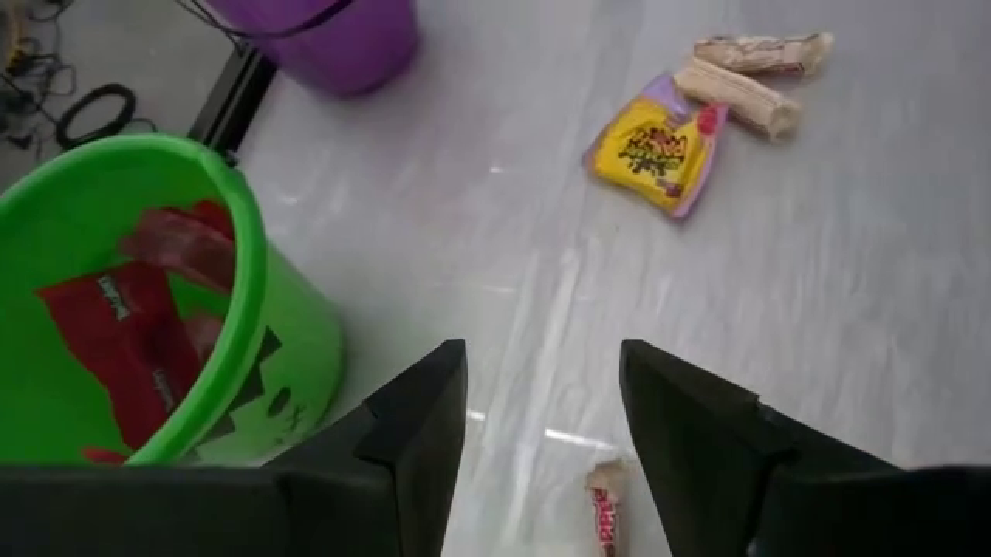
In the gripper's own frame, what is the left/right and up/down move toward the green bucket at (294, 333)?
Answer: It's 4.2 inches left and 1.9 inches down.
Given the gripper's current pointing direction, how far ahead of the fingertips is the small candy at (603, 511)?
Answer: Estimated 3.5 inches.
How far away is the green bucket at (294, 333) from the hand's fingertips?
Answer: Estimated at 6.6 inches.
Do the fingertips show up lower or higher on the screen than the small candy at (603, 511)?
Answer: The fingertips are higher in the frame.
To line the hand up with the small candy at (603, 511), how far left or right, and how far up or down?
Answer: Correction is 1.5 inches right and 5.0 inches down.
